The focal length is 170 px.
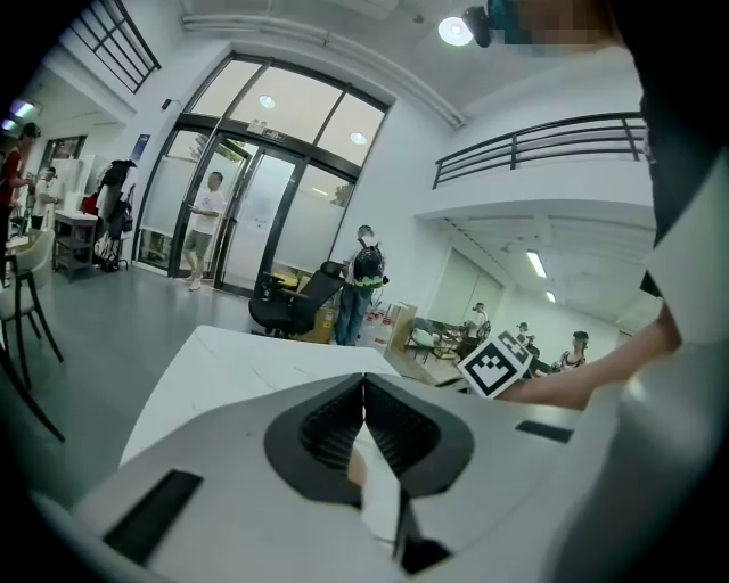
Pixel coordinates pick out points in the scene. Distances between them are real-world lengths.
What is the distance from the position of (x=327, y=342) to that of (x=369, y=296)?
0.81 m

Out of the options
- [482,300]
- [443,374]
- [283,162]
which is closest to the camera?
[283,162]

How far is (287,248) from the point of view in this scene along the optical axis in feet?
8.67

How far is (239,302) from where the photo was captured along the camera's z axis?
2354 mm

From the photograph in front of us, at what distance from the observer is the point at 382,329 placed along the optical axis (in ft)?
7.68

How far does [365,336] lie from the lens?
89.68 inches

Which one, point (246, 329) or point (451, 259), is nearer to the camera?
point (246, 329)

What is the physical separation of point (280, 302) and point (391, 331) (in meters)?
1.51

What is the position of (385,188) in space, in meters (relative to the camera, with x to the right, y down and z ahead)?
(0.393, -1.775, 2.716)

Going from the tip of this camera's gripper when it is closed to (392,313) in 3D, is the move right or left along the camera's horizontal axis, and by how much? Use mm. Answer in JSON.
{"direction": "right", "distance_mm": 476}

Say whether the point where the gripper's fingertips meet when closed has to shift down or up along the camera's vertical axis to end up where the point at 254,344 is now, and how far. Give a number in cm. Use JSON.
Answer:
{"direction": "down", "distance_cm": 11.8}

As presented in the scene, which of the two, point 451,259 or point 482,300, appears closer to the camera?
point 451,259

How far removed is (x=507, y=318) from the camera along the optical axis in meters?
4.19

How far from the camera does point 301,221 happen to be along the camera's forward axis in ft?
8.57

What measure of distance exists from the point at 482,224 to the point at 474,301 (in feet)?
7.81

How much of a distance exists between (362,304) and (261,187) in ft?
7.87

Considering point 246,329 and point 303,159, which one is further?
point 303,159

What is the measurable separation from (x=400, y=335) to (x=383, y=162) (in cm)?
328.6

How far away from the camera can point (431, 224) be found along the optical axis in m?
3.18

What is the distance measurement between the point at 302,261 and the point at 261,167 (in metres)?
1.69

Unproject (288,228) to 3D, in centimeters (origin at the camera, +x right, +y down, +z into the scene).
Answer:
(-119.8, -100.7, 256.7)

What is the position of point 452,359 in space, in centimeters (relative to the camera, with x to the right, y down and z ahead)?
(221.9, 170.6, 380.1)

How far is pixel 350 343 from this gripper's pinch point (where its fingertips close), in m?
2.12

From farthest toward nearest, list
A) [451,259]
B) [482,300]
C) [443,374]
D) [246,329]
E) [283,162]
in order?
[482,300]
[451,259]
[443,374]
[283,162]
[246,329]

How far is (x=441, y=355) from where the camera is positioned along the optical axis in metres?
3.67

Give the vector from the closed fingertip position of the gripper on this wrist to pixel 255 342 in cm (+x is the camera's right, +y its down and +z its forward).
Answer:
(-35.6, 11.5, 38.4)

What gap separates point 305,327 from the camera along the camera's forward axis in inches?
60.07
